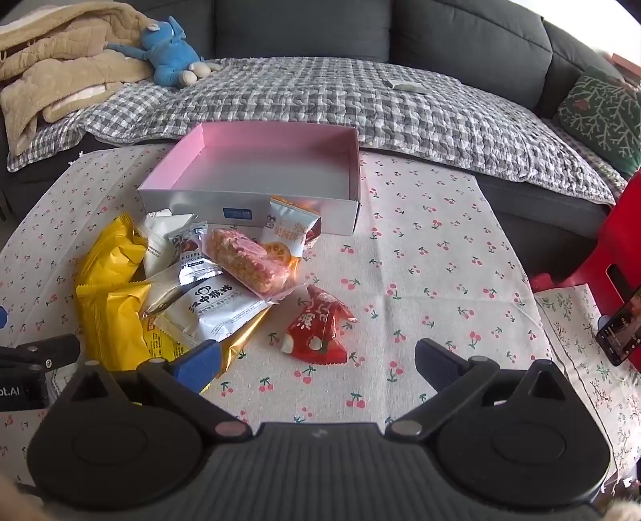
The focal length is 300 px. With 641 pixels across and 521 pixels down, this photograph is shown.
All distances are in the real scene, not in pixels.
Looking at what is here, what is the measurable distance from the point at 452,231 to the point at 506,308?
0.395 ft

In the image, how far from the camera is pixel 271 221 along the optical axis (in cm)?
26.1

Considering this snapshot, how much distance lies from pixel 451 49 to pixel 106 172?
98.2 centimetres

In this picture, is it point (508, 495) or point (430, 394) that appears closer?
point (508, 495)

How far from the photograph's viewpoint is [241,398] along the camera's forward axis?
0.670ft

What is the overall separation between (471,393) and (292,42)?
0.978 m

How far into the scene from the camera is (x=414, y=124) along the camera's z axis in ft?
1.426

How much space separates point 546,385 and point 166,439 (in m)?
0.102

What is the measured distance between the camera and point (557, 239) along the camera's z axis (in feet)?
1.774

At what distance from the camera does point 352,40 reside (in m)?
0.704

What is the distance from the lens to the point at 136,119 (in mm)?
499

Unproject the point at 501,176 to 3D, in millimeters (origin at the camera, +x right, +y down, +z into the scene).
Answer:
(325, -171, 436)

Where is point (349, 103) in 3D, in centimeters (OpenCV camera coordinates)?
(5.4, -28.2, 44.2)

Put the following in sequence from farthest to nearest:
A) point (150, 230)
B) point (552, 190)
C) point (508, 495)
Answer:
point (552, 190) → point (150, 230) → point (508, 495)

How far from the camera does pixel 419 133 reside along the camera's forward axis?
1.422 feet

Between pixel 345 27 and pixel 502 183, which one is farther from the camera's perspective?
pixel 345 27

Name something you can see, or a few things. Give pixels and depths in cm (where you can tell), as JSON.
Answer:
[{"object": "red packet", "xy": [317, 329], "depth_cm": 21.7}, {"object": "phone", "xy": [621, 325]}, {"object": "clear-wrapped pink cereal bar", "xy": [252, 261]}, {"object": "red stool", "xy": [617, 249]}]

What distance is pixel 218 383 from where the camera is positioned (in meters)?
0.210
